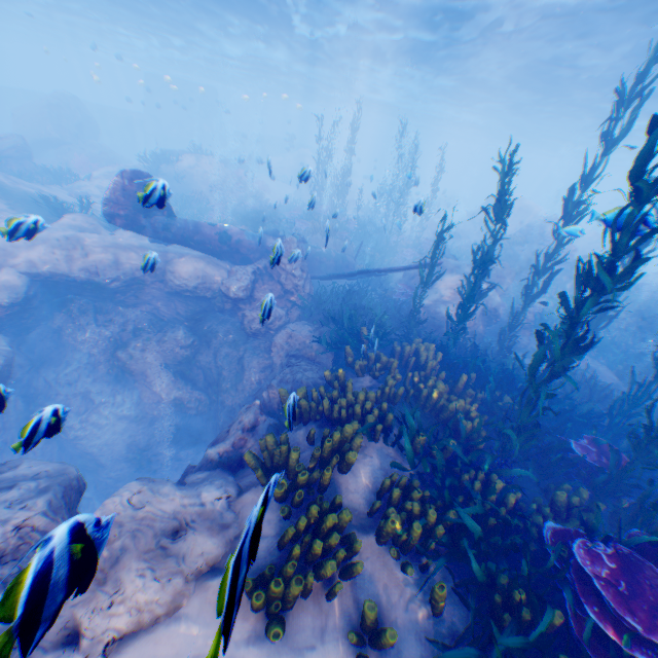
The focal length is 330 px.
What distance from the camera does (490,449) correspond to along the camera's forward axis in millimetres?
6234

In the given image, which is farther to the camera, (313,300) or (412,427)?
(313,300)

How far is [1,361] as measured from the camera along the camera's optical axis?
823cm

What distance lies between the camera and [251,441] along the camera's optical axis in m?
6.48

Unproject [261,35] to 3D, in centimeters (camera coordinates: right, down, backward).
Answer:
(-531, -2316, -2595)

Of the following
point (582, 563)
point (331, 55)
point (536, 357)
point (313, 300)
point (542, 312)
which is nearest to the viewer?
point (582, 563)

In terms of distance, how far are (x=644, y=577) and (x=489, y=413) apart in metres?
3.97

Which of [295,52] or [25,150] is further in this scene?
[295,52]

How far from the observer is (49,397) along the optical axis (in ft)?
38.2

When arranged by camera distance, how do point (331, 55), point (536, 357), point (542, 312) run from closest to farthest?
point (536, 357)
point (542, 312)
point (331, 55)

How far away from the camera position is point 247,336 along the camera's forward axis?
11875mm

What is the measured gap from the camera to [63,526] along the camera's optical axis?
75.9 inches

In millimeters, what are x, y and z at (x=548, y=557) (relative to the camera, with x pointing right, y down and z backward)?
(2716, 2830, -4070)

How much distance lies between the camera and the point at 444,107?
36.4m

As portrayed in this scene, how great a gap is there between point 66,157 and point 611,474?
36316mm

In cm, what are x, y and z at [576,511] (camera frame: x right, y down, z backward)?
(366, 270, -487)

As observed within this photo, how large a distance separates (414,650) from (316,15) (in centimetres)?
2841

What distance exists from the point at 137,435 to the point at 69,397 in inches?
111

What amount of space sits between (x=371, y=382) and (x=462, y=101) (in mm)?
36397

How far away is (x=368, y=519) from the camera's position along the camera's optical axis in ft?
15.6

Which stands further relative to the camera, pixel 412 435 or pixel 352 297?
pixel 352 297

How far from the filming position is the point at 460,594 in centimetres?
401

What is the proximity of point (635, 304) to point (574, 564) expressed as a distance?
55.5 feet
